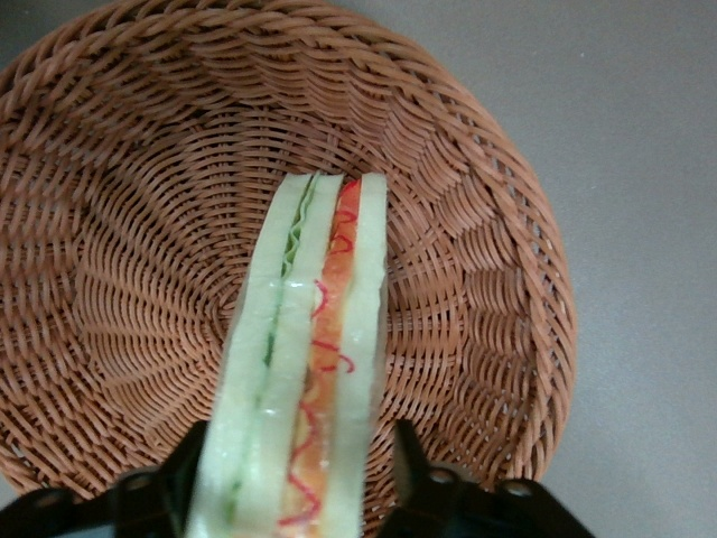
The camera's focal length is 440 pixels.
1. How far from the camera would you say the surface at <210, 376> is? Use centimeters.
Looks like 24.2 cm.
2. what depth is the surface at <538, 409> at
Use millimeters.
Around 176 mm.
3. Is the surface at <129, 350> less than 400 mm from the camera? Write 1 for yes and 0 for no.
1
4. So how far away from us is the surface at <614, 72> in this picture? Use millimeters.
That's 199 mm.
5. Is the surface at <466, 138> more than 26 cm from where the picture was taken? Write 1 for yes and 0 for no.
0
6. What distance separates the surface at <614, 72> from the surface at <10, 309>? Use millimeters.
Best guess: 320 mm.
